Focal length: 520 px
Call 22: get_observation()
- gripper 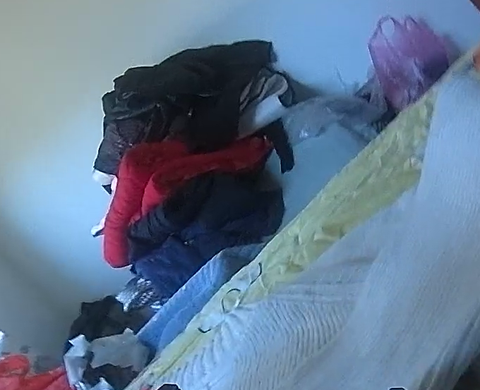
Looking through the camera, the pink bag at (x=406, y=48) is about 177cm away.
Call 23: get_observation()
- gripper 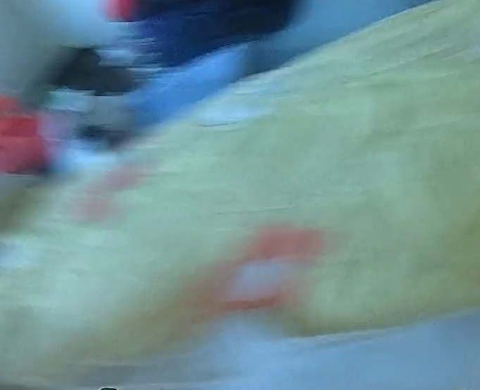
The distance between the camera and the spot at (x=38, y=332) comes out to 45cm.
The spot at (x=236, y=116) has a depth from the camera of 59cm.
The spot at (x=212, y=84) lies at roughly 82cm from the camera.
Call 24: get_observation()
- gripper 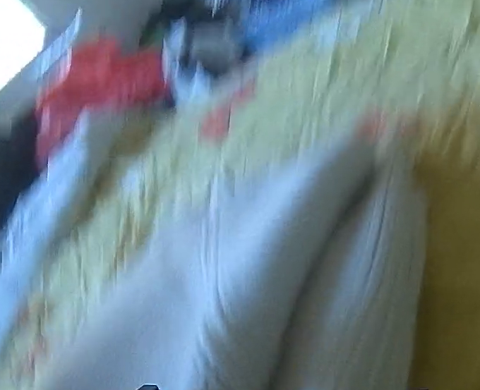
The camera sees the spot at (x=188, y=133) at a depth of 70cm.
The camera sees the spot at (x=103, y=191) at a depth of 81cm.
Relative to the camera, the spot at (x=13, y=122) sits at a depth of 129cm.
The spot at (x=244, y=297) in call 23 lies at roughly 32cm from the camera.
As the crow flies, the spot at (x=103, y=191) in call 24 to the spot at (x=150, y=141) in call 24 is 13cm.
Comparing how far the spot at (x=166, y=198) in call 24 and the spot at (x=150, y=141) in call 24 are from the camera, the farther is the spot at (x=150, y=141) in call 24.
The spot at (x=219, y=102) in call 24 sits 75cm from the camera.
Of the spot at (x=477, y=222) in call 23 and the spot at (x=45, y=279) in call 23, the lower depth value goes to the spot at (x=477, y=222) in call 23.
